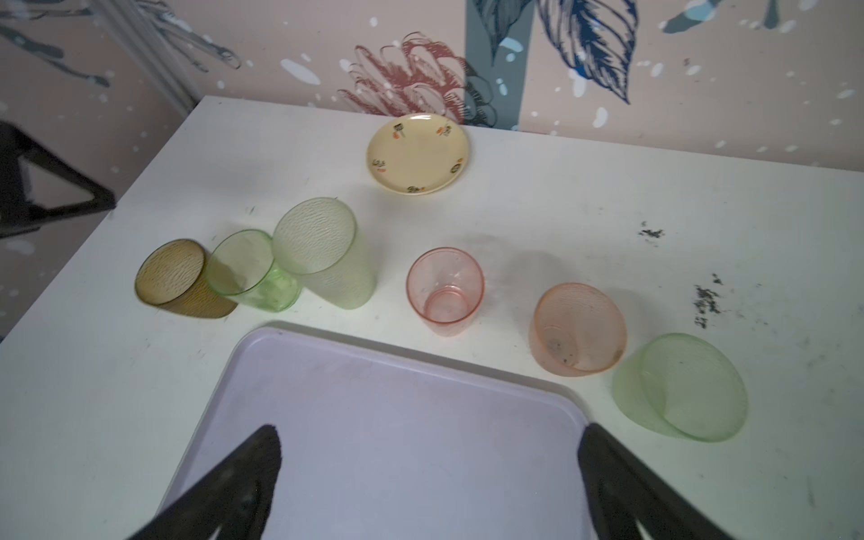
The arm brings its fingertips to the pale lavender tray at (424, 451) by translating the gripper 7 millimeters left, 191 millimeters down and 125 millimeters forward.
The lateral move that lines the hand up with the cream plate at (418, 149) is 21 millimeters left.
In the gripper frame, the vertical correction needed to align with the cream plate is 31 millimeters up.
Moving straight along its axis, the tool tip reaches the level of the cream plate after 430 millimeters.
